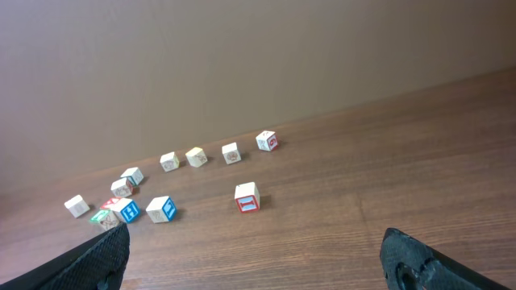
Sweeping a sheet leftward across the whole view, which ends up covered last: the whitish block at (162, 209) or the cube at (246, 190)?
the whitish block
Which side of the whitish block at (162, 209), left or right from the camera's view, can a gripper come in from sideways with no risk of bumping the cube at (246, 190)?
left
